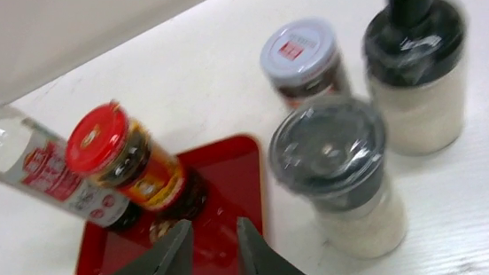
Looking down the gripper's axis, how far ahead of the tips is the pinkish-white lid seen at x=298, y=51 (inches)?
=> 6.8
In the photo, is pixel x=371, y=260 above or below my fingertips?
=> Below.
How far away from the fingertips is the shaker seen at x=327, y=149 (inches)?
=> 3.0
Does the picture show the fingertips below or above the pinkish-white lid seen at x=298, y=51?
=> Below.
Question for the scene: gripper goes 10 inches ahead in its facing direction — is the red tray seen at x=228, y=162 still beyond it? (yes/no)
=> No.
